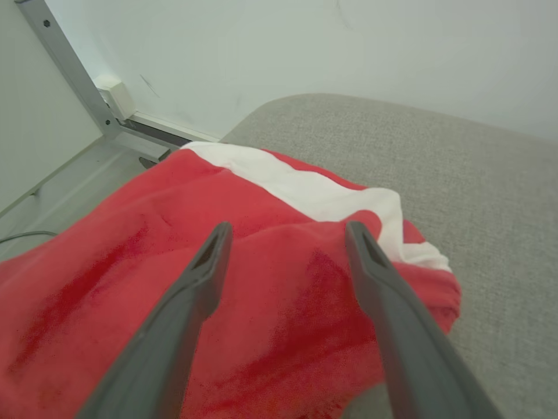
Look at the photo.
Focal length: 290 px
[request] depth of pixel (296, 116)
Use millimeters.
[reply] Close to 268 mm.
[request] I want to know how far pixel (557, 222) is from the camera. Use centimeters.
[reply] That's 15.9 cm.
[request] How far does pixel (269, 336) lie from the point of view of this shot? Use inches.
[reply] It's about 4.0 in away.
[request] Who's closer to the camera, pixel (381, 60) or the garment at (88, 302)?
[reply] The garment at (88, 302) is the nearer one.
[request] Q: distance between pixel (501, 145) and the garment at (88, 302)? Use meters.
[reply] It comes to 0.288 m.
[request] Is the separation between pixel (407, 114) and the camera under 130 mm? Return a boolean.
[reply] False
